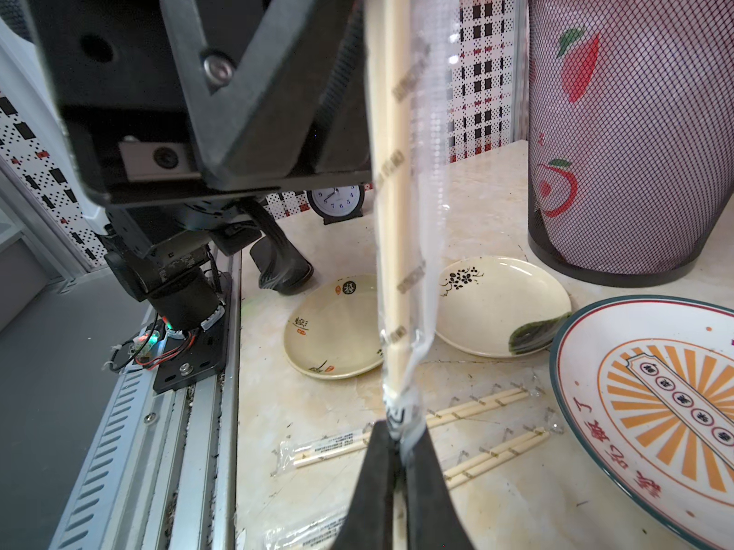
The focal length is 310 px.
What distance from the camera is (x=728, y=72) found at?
19.8cm

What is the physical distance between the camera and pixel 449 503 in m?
0.065

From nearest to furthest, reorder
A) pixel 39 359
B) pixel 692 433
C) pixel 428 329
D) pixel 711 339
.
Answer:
pixel 428 329 → pixel 692 433 → pixel 711 339 → pixel 39 359

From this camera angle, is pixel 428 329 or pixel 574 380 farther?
pixel 574 380

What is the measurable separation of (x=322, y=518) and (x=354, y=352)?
0.459 feet

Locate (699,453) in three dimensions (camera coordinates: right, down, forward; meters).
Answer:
(0.223, 0.112, 0.187)

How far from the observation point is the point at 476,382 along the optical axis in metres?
0.272

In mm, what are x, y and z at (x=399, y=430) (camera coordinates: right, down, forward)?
(9, 38, 82)

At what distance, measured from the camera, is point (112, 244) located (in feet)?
1.044

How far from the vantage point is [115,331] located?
0.456m

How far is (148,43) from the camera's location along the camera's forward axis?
8.8 cm

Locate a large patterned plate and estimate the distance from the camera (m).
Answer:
(697, 404), 0.209 m

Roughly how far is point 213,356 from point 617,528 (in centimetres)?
37.5

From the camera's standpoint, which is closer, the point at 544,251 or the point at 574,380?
the point at 574,380

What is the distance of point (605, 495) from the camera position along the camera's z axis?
0.189 m

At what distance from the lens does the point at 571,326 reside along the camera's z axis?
270 millimetres

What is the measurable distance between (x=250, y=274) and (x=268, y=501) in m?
0.334
